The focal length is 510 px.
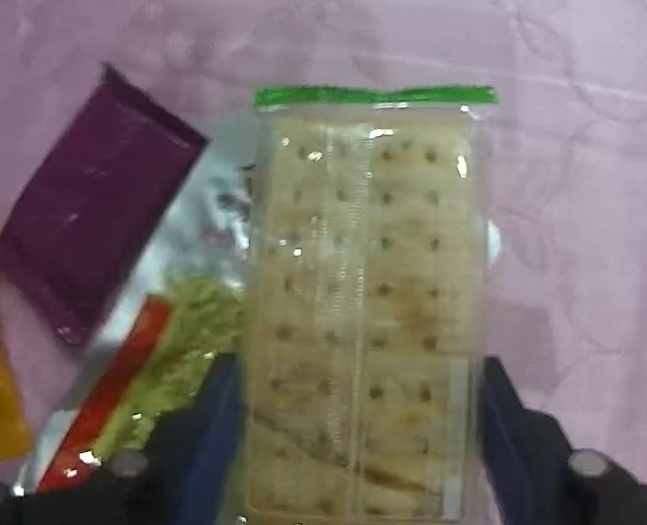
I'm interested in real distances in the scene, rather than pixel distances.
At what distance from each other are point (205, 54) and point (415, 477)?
0.14m

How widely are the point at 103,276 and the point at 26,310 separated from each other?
35 mm

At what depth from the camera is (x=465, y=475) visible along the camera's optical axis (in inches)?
3.65

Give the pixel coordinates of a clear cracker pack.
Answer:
(365, 312)

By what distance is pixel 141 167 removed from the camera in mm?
135

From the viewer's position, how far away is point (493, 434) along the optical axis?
8.7 cm

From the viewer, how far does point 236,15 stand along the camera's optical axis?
0.16 meters

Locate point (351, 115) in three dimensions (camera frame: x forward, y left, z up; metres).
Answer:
(0.120, -0.007, 0.036)

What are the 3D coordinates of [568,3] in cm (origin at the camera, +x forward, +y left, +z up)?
(14.4, -8.4, 9.0)

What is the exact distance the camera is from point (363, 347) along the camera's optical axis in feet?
0.34

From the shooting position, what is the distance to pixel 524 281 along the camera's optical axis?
0.12 meters

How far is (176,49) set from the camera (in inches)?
6.12

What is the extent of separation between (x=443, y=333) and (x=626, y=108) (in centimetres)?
9.9

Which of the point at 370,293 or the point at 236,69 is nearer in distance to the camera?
the point at 370,293

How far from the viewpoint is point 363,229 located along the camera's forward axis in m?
0.11

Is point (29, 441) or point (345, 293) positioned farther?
point (29, 441)
